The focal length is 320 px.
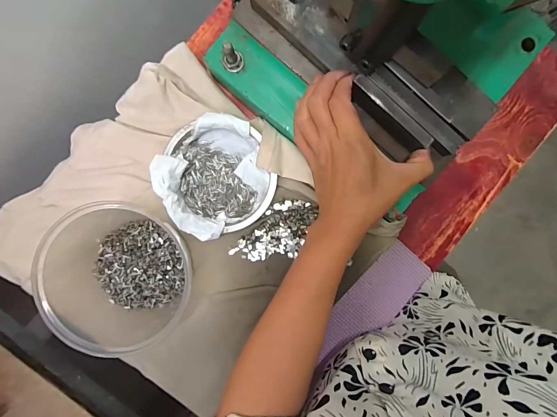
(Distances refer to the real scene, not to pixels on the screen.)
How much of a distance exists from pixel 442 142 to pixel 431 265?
176 millimetres

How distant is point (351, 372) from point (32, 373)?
0.33 metres

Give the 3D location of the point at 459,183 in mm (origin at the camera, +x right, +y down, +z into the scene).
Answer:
(220, -31, 381)

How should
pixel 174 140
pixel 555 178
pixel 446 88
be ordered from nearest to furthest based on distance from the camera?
1. pixel 446 88
2. pixel 174 140
3. pixel 555 178

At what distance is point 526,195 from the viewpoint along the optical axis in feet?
3.66

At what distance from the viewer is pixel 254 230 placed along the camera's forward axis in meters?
0.37

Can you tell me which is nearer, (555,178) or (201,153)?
(201,153)

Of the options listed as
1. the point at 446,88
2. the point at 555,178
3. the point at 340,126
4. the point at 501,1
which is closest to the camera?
the point at 501,1

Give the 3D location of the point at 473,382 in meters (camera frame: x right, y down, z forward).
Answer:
(0.155, 0.138, 0.250)

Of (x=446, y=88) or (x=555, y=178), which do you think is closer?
(x=446, y=88)

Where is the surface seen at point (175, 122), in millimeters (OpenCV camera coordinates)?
(-117, -99, 376)

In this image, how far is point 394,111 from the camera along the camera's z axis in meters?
0.27

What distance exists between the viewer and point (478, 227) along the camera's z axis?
1.13 meters

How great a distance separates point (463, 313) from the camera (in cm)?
33.4

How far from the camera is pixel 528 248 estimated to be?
113.2 cm

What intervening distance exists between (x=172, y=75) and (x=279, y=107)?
0.440 ft

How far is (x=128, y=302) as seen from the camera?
1.210 feet

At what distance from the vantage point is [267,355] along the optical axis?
0.909ft

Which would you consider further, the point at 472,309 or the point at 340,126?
the point at 472,309

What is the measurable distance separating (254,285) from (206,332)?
79mm

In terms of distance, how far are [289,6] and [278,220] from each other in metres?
0.21

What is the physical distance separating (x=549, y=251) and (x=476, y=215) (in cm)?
107.3

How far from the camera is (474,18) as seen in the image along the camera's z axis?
29.8 centimetres
